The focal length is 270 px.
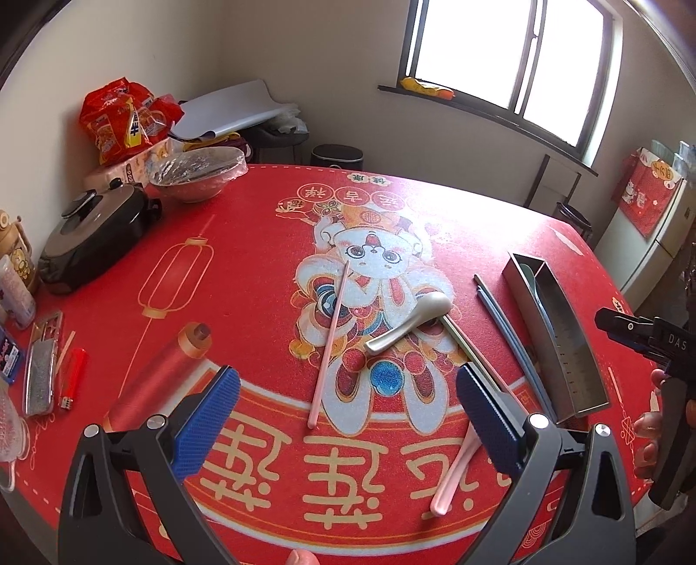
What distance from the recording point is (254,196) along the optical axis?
18.50 inches

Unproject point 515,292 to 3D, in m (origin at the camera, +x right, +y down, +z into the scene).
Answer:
(0.264, 0.005, 0.359)

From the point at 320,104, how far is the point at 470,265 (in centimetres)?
108.8

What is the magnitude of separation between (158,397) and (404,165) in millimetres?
1366

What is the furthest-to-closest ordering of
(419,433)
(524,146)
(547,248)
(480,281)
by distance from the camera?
(524,146) > (547,248) > (480,281) > (419,433)

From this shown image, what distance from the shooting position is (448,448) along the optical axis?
0.206 metres

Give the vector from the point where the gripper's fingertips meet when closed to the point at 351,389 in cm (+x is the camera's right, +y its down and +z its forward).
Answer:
(0.6, 6.0, 11.2)

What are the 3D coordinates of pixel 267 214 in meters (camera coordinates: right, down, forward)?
(-0.133, -0.126, 0.430)

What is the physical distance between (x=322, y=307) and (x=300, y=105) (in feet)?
3.800

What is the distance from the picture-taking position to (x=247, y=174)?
0.540 metres

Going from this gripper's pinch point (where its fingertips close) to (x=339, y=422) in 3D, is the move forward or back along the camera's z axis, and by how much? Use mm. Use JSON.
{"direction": "forward", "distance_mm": 87}

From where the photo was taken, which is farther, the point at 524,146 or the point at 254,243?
the point at 524,146

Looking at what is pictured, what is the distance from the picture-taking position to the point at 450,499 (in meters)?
0.166

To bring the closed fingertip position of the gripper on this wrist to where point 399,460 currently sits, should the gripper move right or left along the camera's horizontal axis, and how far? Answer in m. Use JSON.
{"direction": "right", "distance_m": 0.047}

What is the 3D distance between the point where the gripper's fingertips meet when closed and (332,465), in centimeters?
12.8

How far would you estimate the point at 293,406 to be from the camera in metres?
0.224

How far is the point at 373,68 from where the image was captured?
2.955 ft

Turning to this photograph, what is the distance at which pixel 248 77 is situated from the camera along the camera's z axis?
907 mm

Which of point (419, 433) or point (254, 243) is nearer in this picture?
point (419, 433)

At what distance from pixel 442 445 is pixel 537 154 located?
1633 mm

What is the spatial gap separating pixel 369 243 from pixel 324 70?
3.476ft

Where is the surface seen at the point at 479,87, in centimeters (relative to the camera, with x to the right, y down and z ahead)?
(71.8, -109.0, 100.0)

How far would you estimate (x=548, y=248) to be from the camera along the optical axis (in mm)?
497

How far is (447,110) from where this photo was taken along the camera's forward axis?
3.331 feet

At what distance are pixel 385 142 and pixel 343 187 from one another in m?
0.837

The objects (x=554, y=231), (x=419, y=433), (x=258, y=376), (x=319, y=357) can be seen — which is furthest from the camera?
(x=554, y=231)

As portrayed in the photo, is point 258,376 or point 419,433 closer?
point 419,433
